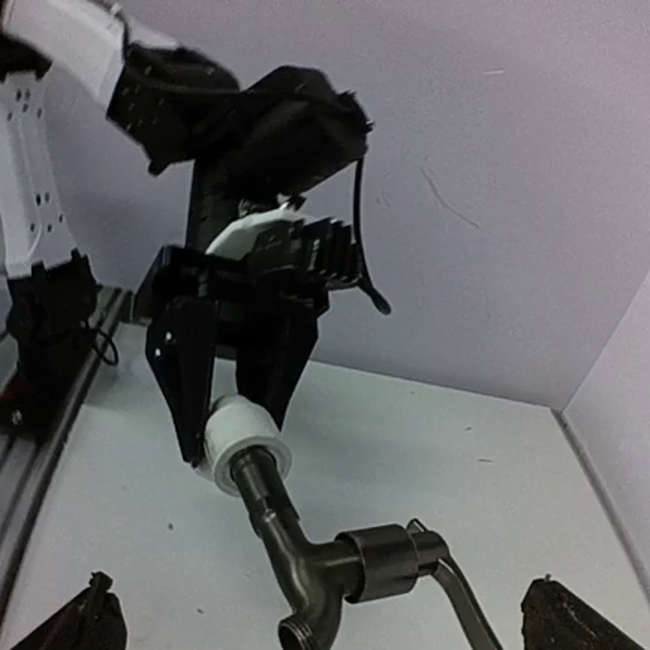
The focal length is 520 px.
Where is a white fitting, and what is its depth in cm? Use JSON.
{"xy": [238, 426], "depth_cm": 24.0}
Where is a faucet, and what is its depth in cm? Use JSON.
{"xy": [376, 562], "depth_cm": 18.8}
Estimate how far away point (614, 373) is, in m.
0.763
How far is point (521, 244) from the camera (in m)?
0.683
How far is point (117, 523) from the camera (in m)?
0.448
